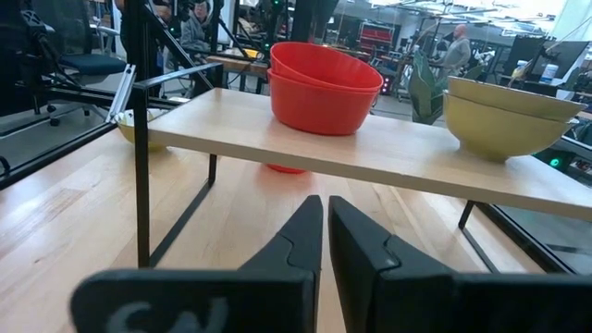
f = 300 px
Estimate how far point 308,119 lies from point 495,164 in the physical scene.
0.199 m
Give me the depth of point 308,119.
0.292 m
Camera-to-point 191,166 range?
0.514 m
